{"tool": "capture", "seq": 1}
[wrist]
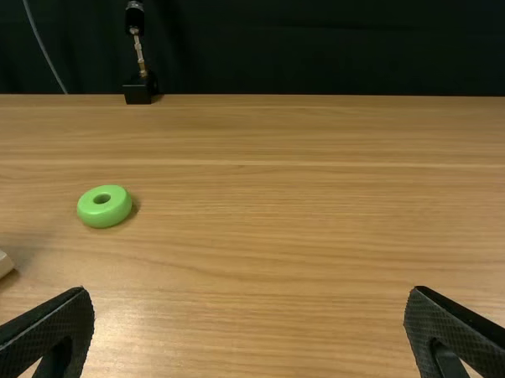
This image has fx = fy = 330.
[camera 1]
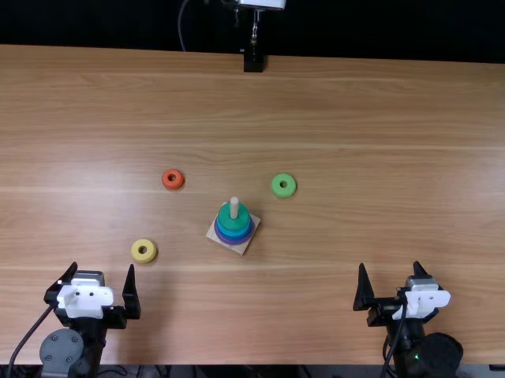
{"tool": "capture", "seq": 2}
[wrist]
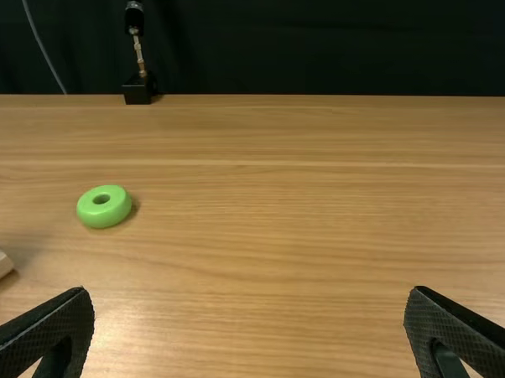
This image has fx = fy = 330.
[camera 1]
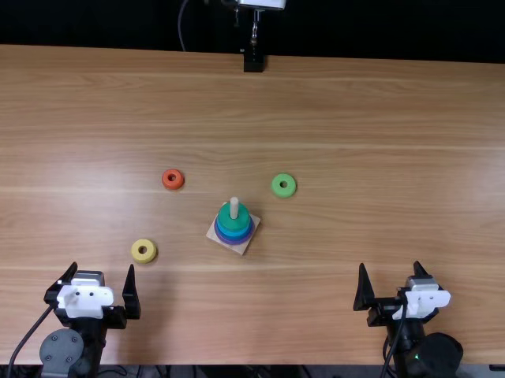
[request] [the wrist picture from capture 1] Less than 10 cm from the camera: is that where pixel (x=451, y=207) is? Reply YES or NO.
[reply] NO
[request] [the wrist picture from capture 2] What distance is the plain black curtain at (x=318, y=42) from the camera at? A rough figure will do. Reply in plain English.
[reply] I'd estimate 63 cm.
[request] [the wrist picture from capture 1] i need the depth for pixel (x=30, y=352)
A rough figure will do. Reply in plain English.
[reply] Roughly 7 cm.
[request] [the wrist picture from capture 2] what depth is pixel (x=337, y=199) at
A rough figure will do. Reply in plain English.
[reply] About 36 cm from the camera.
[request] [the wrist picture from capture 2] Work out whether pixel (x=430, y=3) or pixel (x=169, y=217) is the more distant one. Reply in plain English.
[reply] I think pixel (x=430, y=3).
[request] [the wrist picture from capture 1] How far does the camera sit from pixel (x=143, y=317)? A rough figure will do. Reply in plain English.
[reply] Estimated at 25 cm.
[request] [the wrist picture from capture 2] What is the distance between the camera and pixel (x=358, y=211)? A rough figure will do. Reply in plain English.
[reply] Roughly 34 cm from the viewpoint.
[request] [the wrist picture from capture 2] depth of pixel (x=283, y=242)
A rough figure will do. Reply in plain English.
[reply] Estimated at 31 cm.
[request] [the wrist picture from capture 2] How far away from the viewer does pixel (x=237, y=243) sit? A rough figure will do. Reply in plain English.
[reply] Roughly 31 cm.
